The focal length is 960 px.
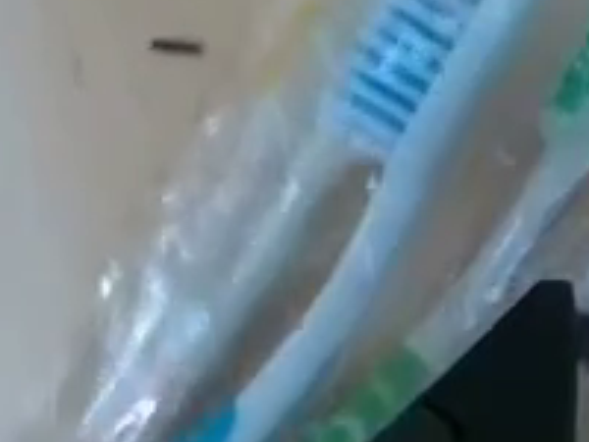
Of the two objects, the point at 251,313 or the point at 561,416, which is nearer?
the point at 561,416

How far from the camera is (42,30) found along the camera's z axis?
0.513 feet

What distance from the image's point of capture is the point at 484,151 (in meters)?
0.127

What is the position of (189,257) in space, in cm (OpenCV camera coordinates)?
(-1.4, 0.5, 14.6)

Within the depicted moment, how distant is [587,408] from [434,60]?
50 millimetres

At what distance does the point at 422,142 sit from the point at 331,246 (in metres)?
0.020

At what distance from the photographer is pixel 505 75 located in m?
0.125

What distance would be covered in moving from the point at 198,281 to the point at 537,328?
0.067 meters

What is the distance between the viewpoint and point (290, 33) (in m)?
0.140

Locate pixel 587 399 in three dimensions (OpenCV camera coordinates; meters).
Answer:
(0.038, 0.023, 0.120)

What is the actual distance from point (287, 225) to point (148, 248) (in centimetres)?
2.2

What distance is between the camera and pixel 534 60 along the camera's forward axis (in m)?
0.124

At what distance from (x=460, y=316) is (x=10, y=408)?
7.1 centimetres

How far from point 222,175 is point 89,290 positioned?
0.027m

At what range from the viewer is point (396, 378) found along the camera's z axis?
13.1 cm

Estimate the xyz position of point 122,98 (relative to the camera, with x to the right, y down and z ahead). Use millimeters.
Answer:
(-24, -18, 151)

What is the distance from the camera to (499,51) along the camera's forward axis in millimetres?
122

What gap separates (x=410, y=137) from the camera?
0.413 feet

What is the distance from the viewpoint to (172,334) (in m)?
0.146
